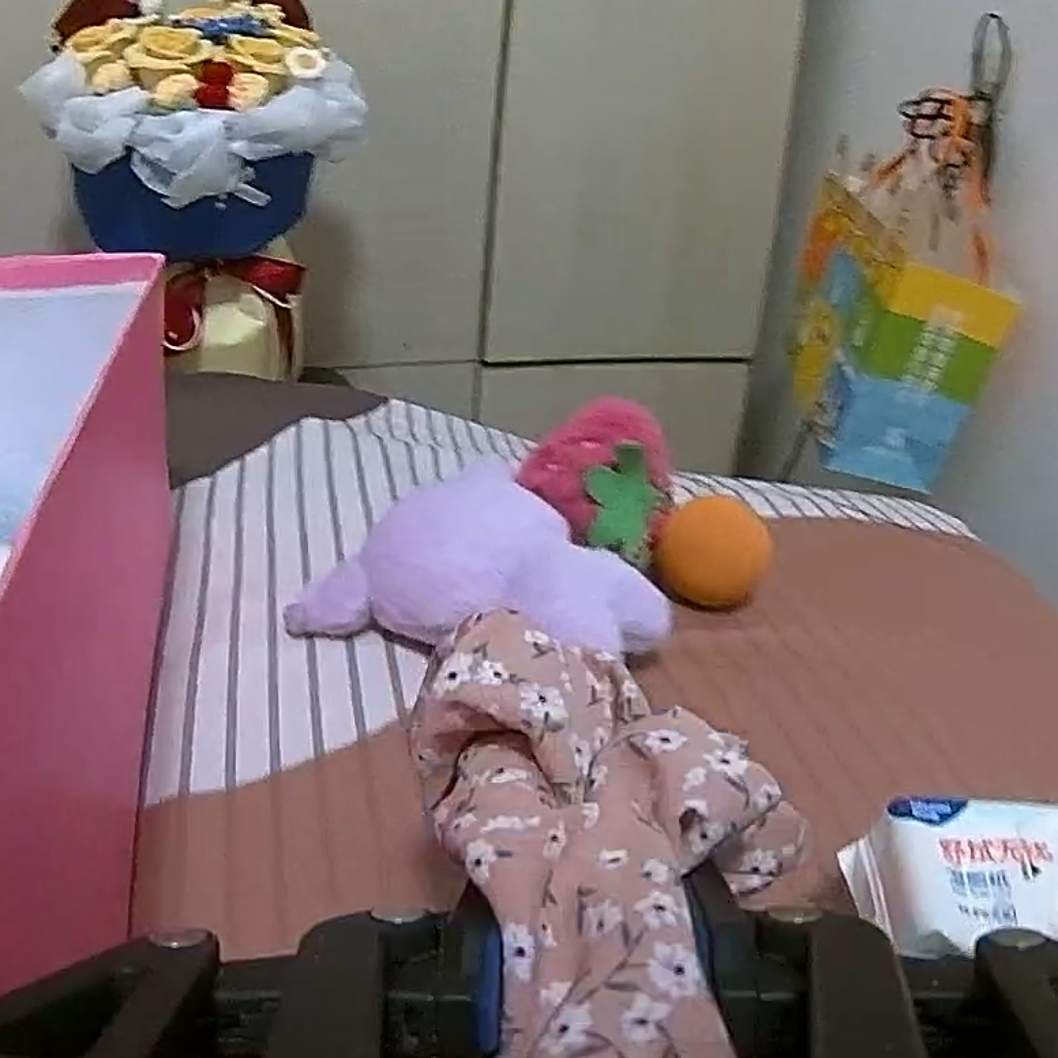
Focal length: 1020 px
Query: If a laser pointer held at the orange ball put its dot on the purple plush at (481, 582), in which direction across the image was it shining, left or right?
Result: left
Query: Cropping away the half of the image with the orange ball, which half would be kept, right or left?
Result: left
